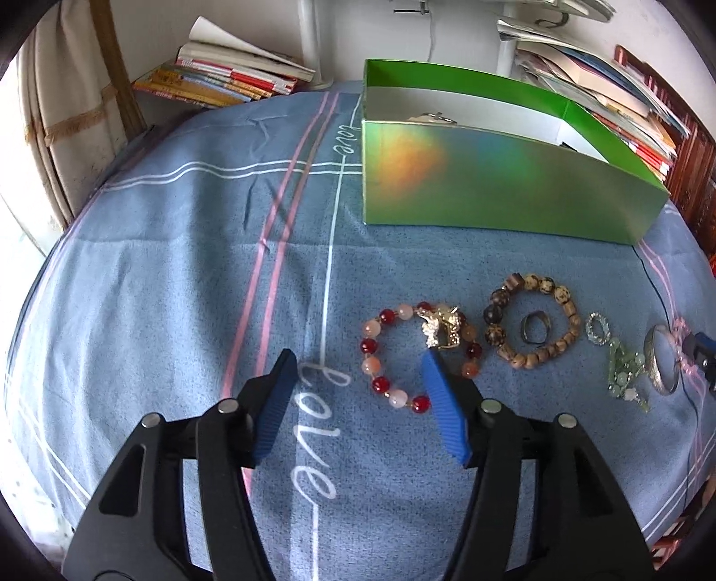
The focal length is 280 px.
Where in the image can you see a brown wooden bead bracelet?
[497, 331]

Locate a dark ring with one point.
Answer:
(535, 327)

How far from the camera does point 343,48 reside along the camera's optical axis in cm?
38.1

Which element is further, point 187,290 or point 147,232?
point 147,232

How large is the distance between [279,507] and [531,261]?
20.1cm

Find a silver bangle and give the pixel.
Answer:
[653,366]

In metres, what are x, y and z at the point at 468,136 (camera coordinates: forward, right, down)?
(0.116, 0.056, -0.074)

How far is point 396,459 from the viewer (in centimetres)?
10.0

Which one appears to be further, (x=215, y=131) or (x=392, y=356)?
(x=215, y=131)

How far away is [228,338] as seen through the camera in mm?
133

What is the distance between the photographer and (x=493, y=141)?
0.379 ft

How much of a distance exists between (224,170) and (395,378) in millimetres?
241

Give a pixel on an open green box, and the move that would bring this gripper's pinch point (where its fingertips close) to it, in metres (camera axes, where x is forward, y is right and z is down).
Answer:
[506, 179], offset (0.004, 0.086, -0.095)

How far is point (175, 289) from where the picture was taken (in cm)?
15.2

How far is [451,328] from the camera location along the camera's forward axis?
126mm

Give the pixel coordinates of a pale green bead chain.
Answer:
(622,376)

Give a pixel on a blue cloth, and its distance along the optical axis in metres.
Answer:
(179, 277), 0.157 metres

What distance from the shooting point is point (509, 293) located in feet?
0.463

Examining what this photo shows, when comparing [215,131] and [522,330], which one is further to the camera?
[215,131]

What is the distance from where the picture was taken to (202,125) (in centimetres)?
31.7

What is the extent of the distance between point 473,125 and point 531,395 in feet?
0.962

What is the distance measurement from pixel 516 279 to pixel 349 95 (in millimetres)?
341

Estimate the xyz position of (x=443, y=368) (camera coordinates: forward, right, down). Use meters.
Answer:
(0.098, 0.033, 0.032)
